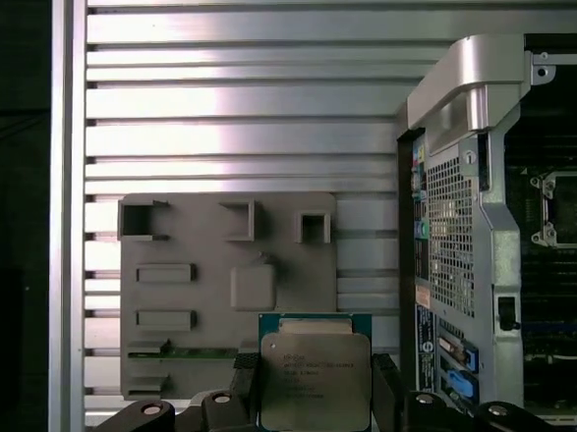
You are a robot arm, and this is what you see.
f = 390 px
Depth estimate for the cpu near <315, 380>, please.
Answer:
149 millimeters
Is the surface at <252, 388> or the surface at <265, 393> the nearer one?
Answer:
the surface at <252, 388>
How far from the camera would you say the surface at <94, 165> is?
Answer:
406 millimeters
Looking at this photo, is the surface at <51, 386> farther from the camera than the surface at <350, 338>? (yes/no)
Answer:
yes
If you measured straight from the surface at <94, 165> to the cpu near <315, 380> with a ruler, what would you get?
Answer:
353 millimeters
What depth would a depth sensor at the camera report for the surface at <410, 90>?
Answer:
402 millimeters
